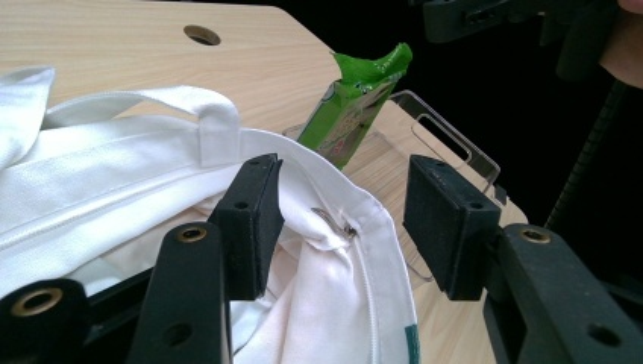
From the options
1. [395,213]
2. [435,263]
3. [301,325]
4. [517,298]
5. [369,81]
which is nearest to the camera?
[517,298]

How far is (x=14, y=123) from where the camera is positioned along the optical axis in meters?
0.157

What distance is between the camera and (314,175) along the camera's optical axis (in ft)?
0.717

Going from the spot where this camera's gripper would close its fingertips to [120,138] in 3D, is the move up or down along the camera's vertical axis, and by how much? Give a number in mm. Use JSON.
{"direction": "up", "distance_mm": 26}

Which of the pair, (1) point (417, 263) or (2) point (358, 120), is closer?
(2) point (358, 120)

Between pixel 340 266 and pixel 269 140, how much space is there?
92 mm

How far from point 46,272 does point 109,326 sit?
0.135m

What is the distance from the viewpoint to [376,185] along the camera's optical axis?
15.84 inches

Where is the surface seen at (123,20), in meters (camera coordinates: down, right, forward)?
(-0.195, -0.238, 0.393)

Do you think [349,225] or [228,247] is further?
[349,225]

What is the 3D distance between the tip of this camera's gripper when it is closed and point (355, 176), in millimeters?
286

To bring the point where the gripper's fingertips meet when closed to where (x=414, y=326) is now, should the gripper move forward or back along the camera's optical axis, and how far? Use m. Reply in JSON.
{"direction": "forward", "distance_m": 0.060}

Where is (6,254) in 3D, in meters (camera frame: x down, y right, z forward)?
(0.032, -0.142, 0.148)

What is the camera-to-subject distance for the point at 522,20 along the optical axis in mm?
176

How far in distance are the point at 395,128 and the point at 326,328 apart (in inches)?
14.96

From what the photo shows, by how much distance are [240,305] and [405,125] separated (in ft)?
1.385

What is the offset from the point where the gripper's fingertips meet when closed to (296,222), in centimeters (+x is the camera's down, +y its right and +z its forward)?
(2.4, -2.6, 10.5)

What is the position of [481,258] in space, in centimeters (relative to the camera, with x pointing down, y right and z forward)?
(1.9, 3.9, 8.0)

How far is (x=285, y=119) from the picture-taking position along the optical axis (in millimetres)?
410

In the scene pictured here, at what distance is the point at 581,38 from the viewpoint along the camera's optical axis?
222 mm

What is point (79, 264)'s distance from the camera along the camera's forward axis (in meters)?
0.169

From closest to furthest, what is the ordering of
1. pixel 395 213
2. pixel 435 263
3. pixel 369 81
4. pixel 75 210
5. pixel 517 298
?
pixel 517 298 → pixel 435 263 → pixel 75 210 → pixel 369 81 → pixel 395 213

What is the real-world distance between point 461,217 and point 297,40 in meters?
0.573

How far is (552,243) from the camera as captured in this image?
7.0cm

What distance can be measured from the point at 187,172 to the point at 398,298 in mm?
147

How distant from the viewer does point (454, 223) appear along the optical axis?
8.0 centimetres
